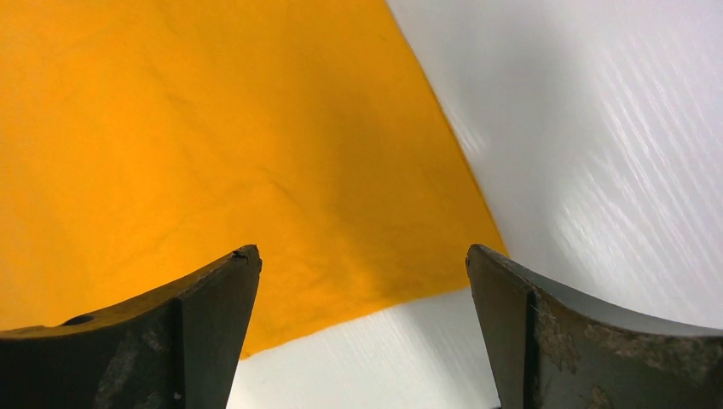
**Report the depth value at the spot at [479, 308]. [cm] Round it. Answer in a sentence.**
The distance from the camera to the spot at [479, 308] is 13 centimeters.

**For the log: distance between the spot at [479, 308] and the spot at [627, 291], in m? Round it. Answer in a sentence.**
Measured point to point, the spot at [479, 308] and the spot at [627, 291] are 0.10 meters apart.

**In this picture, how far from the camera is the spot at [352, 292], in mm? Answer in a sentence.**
The camera is separated from the spot at [352, 292] by 230 millimeters.

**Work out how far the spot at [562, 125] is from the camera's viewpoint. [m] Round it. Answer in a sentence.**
The spot at [562, 125] lies at roughly 0.18 meters from the camera.

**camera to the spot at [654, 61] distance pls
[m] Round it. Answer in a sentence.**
The spot at [654, 61] lies at roughly 0.16 meters from the camera.

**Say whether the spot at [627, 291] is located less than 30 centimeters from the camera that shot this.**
yep

